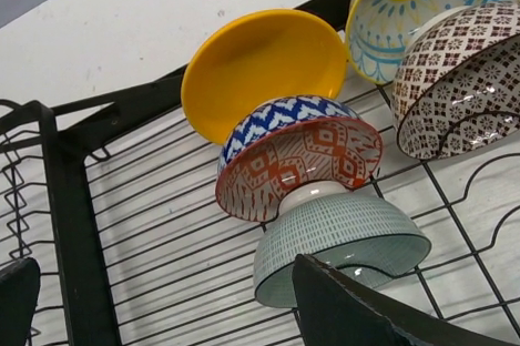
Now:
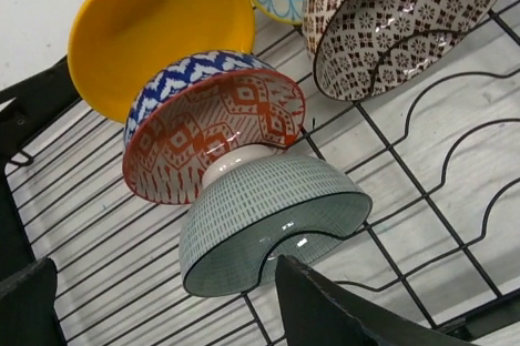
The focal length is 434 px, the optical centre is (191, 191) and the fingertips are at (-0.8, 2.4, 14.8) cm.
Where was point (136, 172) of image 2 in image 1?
[223, 186]
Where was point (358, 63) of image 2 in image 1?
[430, 128]
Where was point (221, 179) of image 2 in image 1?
[299, 207]
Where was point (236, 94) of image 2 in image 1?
[317, 135]
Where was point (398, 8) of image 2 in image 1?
[474, 87]
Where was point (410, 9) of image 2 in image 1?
[485, 90]
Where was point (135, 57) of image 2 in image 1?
[233, 86]
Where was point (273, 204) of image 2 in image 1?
[343, 236]
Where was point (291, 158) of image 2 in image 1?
[361, 198]
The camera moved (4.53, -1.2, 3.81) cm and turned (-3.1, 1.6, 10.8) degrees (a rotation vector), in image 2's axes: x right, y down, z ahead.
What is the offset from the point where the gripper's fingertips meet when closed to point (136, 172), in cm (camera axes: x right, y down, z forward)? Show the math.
In image 1: (223, 186)
Lens distortion: small
Corrected for the turn = (223, 186) rotated by (3.1, -1.6, -10.8) degrees = (207, 158)
Parallax in x = 207 - 136 = 71 px
Pixels from centre = 207 - 191 = 16 px
Depth = (focal length * move right - pixels from centre * move ahead) / parallax = (434 * 4.53 - 16 * 3.81) / 71 = (1966.02 - 60.96) / 71 = 1905.06 / 71 = 26.8 cm
Right of the camera = (x - centre x) * depth / focal length = (136 - 191) * 26.8 / 434 = -3.4 cm
Down from the camera = (y - centre y) * depth / focal length = (172 - 191) * 26.8 / 434 = -1.2 cm
Offset = (right, down, depth) - fingertips = (-3.4, -1.2, 26.8) - (-0.8, 2.4, 14.8) = (-2.6, -3.6, 12.0) cm
Would the fingertips close on that exact spot? no
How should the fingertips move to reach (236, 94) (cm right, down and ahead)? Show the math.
In image 1: (317, 135)
Lens distortion: small
Corrected for the turn = (317, 135) rotated by (3.1, -1.6, -10.8) degrees = (290, 90)
Parallax in x = 290 - 236 = 54 px
Pixels from centre = 290 - 191 = 99 px
Depth = (focal length * move right - pixels from centre * move ahead) / parallax = (434 * 4.53 - 99 * 3.81) / 54 = (1966.02 - 377.19) / 54 = 1588.83 / 54 = 29.4 cm
Right of the camera = (x - centre x) * depth / focal length = (236 - 191) * 29.4 / 434 = 3.0 cm
Down from the camera = (y - centre y) * depth / focal length = (94 - 191) * 29.4 / 434 = -6.6 cm
Offset = (right, down, depth) - fingertips = (3.0, -6.6, 29.4) - (-0.8, 2.4, 14.8) = (3.8, -9.0, 14.6) cm
Would the fingertips close on that exact spot? no
